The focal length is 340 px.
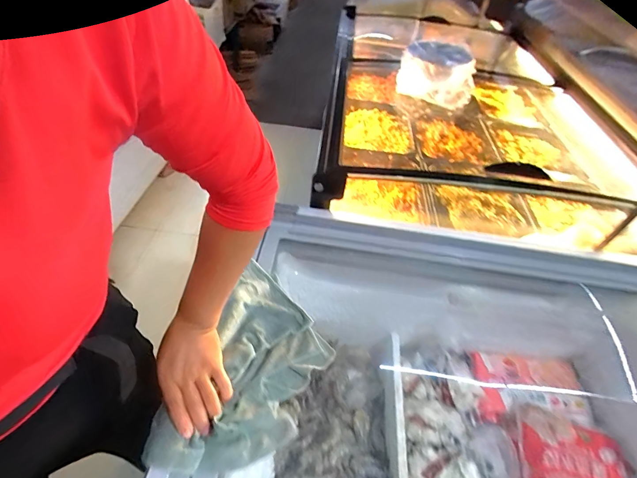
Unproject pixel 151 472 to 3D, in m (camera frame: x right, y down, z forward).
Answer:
(-0.192, 0.270, 0.395)

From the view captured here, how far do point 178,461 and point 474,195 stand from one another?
89.3cm

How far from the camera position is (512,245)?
718 millimetres

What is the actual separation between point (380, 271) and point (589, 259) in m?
0.42

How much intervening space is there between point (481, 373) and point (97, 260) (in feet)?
3.08

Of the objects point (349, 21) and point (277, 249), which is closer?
point (277, 249)

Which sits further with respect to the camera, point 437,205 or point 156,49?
point 437,205

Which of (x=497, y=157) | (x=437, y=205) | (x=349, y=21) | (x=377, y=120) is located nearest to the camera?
(x=437, y=205)

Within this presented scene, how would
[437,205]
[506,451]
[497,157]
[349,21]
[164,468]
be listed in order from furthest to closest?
[349,21], [497,157], [437,205], [506,451], [164,468]

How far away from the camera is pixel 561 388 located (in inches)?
32.89

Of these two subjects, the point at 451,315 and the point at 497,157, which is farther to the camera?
the point at 497,157

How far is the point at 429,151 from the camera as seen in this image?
1.20 metres

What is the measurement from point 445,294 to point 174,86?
69.5 cm

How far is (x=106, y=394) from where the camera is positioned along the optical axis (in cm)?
38.0

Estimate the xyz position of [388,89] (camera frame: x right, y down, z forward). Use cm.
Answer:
(29.6, -63.1, 145.0)

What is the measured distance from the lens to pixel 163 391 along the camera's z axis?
43.2 cm

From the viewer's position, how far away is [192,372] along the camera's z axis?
1.459 feet

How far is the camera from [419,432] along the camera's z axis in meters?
0.71

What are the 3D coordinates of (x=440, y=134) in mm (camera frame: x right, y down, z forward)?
(462, -397, 1296)

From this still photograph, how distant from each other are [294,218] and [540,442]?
70.8cm

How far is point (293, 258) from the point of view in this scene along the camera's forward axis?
29.23 inches

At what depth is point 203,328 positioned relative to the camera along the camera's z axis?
467 mm

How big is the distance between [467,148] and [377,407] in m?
0.96
